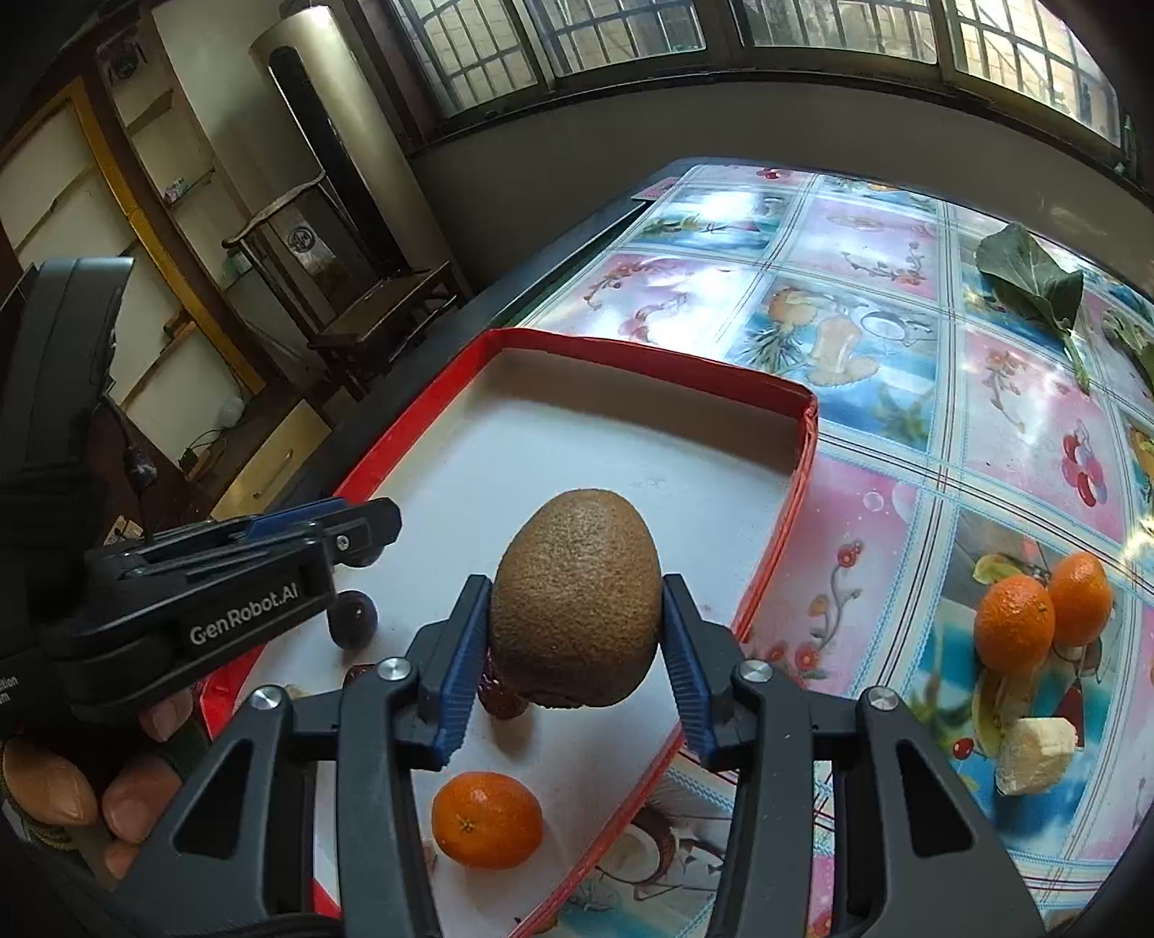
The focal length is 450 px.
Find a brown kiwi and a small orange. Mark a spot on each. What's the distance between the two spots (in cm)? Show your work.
Brown kiwi: at (575, 599), depth ≈ 9.5 cm
Small orange: at (487, 820), depth ≈ 10.0 cm
Gap across the image ≈ 7.8 cm
Depth gap = 10.0 − 9.5 = 0.5 cm
Distance = √(gap across the image² + depth gap²) = √(7.8² + 0.5²) = 7.8 cm
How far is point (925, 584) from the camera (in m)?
0.128
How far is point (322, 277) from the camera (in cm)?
124.2
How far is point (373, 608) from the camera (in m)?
0.183
